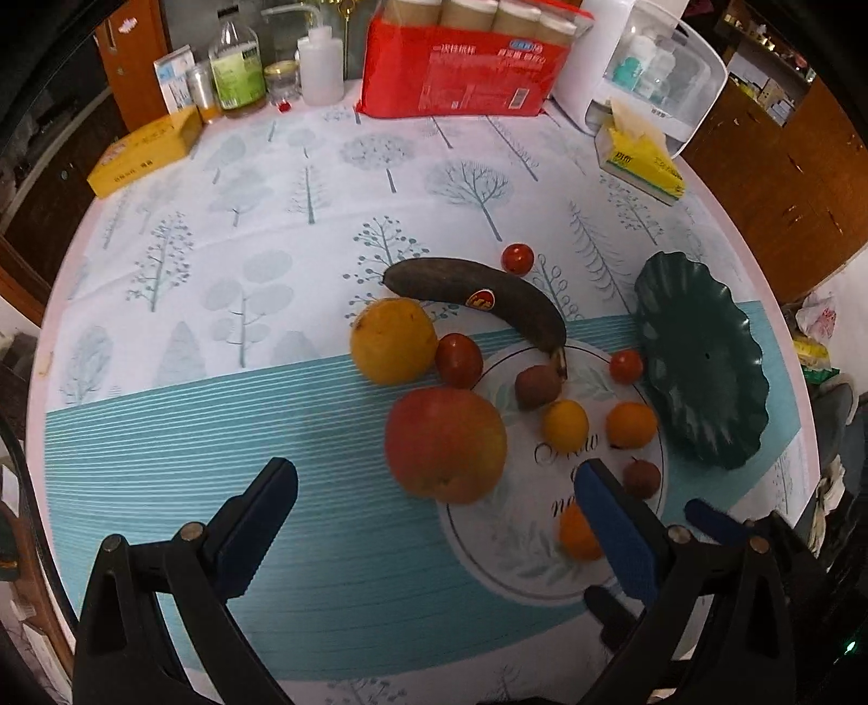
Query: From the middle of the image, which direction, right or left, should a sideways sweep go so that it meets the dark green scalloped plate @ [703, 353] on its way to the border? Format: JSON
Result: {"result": "right"}
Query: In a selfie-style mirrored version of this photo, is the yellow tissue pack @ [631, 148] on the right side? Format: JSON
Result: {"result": "no"}
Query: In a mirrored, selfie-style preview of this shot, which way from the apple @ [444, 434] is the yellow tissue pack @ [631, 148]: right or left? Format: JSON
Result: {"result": "left"}
